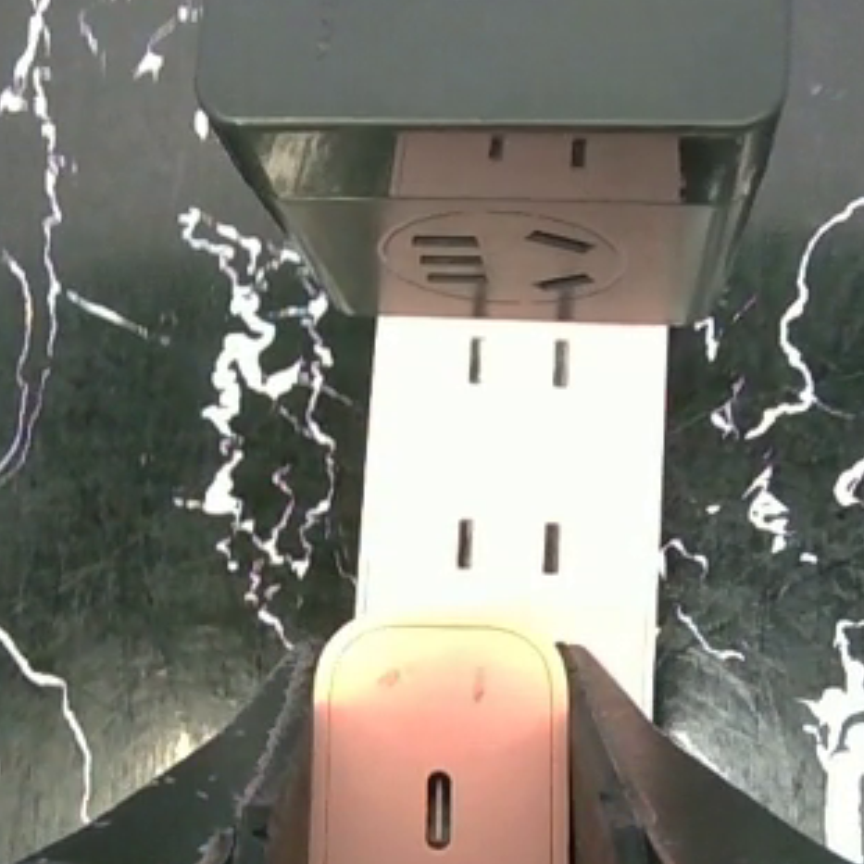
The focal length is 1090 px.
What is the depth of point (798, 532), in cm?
18.4
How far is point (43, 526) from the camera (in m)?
0.20
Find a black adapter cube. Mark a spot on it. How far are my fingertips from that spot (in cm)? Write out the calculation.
Where the fingertips would meet: pixel (439, 676), depth ~ 14.9 cm
Black adapter cube: pixel (493, 76), depth ~ 10.6 cm
Ahead = object depth - fingertip depth = 10.6 - 14.9 = -4.3 cm
Right of the fingertips ~ 0.6 cm
Down from the fingertips ~ -6.4 cm
Straight-line distance = sqrt(ahead**2 + right**2 + down**2) = sqrt((-4.3)**2 + 0.6**2 + (-6.4)**2) = 7.7 cm
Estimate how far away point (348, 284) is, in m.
0.15
